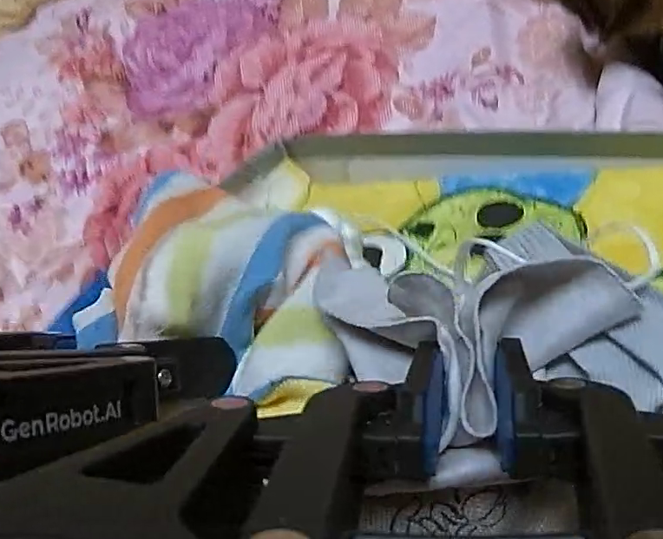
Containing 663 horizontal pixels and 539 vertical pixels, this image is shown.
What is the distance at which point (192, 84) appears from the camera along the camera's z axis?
47.5cm

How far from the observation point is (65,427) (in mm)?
113

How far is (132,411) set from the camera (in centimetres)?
13.5

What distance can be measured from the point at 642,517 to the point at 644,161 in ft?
0.89

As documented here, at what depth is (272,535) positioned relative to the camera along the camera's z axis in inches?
2.46

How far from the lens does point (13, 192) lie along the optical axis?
45.7 cm

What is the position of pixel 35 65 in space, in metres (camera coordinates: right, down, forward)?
(-0.274, -0.170, 0.515)

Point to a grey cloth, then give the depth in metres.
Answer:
(548, 305), 0.140 metres

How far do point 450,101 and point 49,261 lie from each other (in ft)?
0.96

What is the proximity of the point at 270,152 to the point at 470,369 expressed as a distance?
286 millimetres

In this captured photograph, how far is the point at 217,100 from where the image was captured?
465mm

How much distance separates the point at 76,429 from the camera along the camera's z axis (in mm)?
116

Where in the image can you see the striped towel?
(201,262)

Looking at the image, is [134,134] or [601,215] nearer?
[601,215]

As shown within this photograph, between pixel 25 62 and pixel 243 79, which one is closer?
pixel 243 79

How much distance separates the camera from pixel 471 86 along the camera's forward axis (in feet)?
1.38

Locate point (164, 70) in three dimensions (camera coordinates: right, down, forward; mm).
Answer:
(-138, -152, 485)

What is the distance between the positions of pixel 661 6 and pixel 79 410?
15.47 inches

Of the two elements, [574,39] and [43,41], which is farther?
[43,41]
